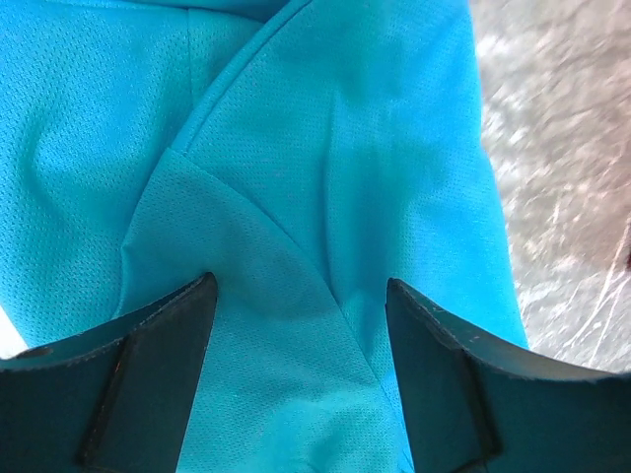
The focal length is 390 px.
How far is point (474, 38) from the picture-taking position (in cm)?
16.5

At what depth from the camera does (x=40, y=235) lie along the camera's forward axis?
0.119 meters

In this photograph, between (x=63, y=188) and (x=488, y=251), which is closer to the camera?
(x=63, y=188)

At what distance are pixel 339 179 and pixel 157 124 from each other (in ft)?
0.234

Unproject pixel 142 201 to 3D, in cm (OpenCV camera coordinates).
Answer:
(-5.8, -1.3, 13.1)

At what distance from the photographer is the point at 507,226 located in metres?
0.209

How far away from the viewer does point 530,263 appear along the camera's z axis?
0.227 metres

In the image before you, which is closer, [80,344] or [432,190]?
[80,344]

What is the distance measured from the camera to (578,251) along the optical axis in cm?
24.1

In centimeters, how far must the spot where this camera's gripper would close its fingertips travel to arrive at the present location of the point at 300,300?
1.5

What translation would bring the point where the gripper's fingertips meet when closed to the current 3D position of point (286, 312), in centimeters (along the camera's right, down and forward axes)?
(-0.6, 1.3, 1.2)

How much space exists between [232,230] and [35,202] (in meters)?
0.062

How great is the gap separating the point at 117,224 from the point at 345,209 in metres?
0.087

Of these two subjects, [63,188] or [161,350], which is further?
[63,188]

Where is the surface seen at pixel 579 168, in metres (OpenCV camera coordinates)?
(0.151, -0.040, 0.217)

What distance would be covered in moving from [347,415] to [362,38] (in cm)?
16.1

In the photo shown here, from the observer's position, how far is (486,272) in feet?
0.627

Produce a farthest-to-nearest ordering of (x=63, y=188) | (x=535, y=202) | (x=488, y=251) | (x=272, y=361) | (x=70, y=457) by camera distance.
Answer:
(x=535, y=202) → (x=488, y=251) → (x=272, y=361) → (x=63, y=188) → (x=70, y=457)

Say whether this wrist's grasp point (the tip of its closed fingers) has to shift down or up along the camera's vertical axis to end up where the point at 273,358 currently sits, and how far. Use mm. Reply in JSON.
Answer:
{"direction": "down", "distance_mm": 34}

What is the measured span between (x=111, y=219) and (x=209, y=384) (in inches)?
2.98

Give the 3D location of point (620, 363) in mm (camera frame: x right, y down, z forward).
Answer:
(248, 100, 309)

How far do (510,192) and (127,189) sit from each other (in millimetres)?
182

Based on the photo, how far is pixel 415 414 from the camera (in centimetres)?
10.5

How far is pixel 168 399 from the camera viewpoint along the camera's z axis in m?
0.105

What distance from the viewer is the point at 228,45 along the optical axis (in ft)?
0.427

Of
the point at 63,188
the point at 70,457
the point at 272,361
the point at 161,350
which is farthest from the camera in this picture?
the point at 272,361

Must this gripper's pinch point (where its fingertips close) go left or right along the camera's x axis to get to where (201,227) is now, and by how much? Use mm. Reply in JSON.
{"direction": "left", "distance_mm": 35}
